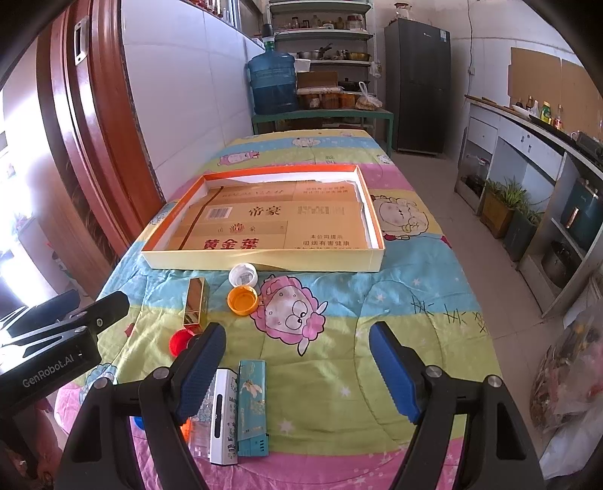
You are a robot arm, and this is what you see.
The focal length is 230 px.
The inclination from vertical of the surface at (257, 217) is 84°.
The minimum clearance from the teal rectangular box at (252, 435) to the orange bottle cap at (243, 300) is 51mm.
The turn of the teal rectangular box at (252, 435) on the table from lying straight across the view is 87°.
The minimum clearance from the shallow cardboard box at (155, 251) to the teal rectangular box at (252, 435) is 104mm.
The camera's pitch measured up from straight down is 50°.
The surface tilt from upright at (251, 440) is 85°.
